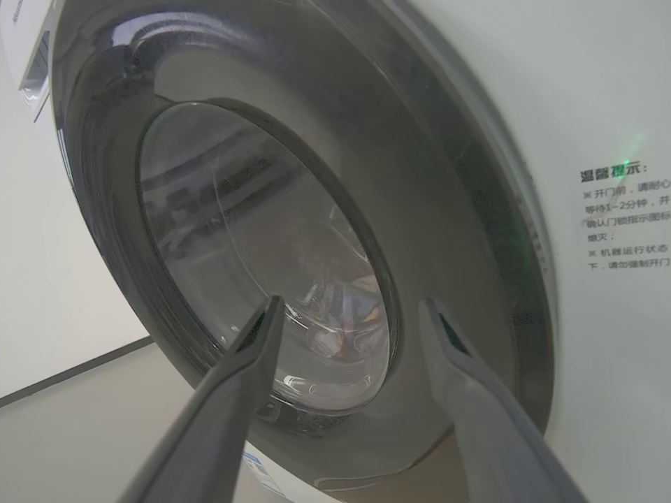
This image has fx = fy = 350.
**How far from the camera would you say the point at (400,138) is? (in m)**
Roughly 0.131 m from the viewpoint.

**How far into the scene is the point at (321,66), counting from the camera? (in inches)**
Depth: 5.4 in.

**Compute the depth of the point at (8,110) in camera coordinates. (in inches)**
46.6 in.

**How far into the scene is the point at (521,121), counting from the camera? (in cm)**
The camera is 13.3 cm from the point at (521,121).

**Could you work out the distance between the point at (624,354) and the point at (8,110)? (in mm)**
roughly 1748 mm

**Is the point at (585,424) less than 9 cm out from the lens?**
no

